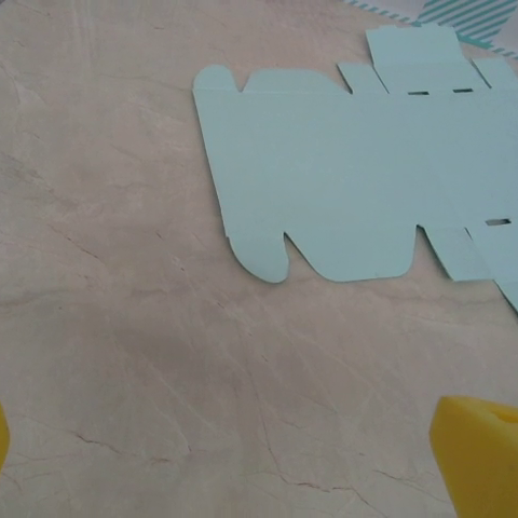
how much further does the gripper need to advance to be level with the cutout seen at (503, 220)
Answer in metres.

Still 0.231 metres.

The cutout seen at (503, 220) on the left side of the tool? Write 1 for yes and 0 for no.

0

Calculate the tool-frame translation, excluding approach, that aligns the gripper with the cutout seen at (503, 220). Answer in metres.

Move the gripper 0.219 metres to the right and 0.040 metres down.

